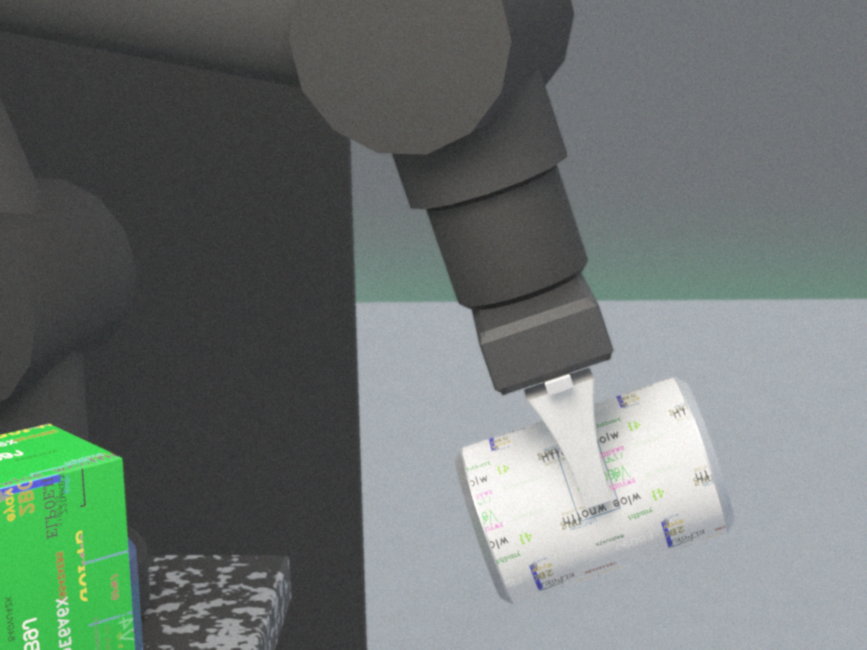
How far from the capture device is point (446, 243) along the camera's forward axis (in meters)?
0.824

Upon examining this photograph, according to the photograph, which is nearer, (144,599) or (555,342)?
(555,342)

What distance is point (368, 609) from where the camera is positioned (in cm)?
334.2

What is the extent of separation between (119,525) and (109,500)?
0.45 inches

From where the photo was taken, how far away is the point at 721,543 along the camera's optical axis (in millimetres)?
3606

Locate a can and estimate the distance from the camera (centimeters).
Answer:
[550, 510], 82.9 centimeters

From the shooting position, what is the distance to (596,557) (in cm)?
83.9

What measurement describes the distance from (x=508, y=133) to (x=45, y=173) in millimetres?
587

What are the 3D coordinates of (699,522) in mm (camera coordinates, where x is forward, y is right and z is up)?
(836, 116, -86)

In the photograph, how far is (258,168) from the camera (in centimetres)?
129.4

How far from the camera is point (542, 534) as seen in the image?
32.69 inches

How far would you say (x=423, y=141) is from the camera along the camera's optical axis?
0.780m

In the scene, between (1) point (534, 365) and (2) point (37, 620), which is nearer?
(2) point (37, 620)

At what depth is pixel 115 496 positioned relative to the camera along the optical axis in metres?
0.732

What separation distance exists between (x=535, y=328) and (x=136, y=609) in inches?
8.59

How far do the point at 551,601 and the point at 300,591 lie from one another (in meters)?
2.031

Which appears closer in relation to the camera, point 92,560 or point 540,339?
point 92,560

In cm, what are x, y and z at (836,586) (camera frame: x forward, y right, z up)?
(339.7, 71.5, -46.4)
